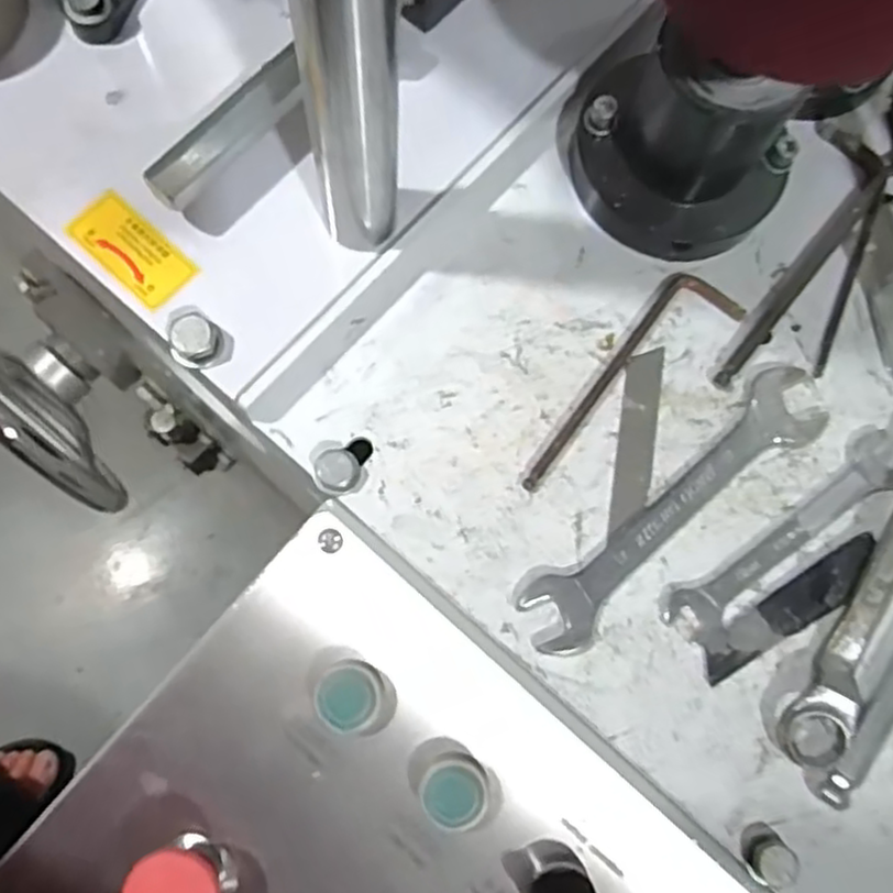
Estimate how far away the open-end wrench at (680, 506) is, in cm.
37.0
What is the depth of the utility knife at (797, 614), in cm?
36.2
